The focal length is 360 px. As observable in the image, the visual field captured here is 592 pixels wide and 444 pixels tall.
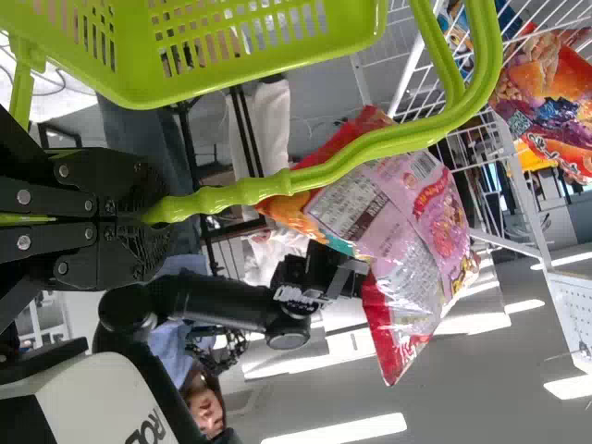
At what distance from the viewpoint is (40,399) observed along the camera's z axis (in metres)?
0.254

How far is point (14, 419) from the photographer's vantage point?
24.8cm

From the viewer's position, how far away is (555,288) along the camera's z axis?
27.83 inches

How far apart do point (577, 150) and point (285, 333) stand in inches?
19.28

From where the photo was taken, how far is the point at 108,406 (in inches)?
12.15

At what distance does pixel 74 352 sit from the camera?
1.057 ft

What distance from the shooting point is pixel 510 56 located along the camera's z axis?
476 mm

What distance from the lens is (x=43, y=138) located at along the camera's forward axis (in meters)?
2.027

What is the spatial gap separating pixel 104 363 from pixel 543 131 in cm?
60.1

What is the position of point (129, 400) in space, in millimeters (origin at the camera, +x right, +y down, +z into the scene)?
(-156, 171, 339)

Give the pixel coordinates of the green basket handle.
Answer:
(269, 188)

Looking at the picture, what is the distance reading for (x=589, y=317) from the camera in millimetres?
623

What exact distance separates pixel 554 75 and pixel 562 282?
430 millimetres

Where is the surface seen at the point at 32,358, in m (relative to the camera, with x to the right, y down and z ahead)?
(-0.208, 0.111, 0.285)

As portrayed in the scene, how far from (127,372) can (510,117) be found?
1.980 ft
